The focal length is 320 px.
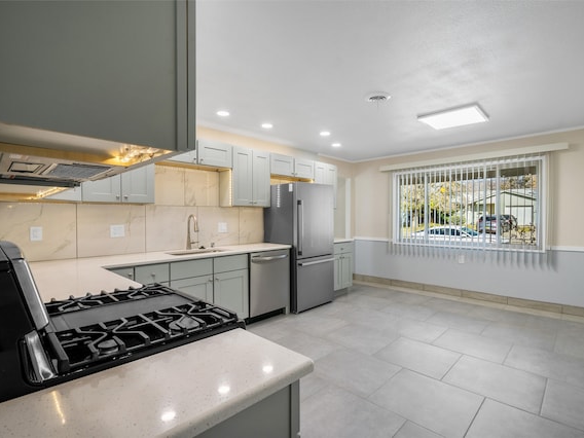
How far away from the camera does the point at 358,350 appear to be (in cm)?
309

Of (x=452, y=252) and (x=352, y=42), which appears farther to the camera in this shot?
(x=452, y=252)

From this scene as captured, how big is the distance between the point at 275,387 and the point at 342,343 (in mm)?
2640

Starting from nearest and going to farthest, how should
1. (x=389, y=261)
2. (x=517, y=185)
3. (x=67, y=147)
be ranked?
(x=67, y=147) < (x=517, y=185) < (x=389, y=261)

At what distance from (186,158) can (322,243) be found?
220cm

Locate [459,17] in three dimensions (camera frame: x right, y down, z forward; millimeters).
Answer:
(1004, -1205, 1879)

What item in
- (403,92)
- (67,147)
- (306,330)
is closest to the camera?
(67,147)

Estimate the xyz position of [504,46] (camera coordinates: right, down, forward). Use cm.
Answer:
(147, -119, 216)

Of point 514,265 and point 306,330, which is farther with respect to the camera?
point 514,265

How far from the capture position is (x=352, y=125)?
4.08 meters

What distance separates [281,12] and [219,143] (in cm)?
216

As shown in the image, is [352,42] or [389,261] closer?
[352,42]

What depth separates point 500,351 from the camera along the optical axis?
3.03 metres

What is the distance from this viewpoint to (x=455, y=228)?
505cm

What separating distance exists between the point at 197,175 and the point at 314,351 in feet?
8.23

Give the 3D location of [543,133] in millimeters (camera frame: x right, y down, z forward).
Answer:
(3467, -1182, 4273)

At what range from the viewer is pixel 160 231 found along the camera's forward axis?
376 cm

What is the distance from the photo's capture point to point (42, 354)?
85 cm

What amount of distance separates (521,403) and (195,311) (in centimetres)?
239

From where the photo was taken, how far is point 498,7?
5.84ft

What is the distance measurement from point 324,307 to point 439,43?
347 centimetres

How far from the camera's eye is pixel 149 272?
299cm

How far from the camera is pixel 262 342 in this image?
40.8 inches
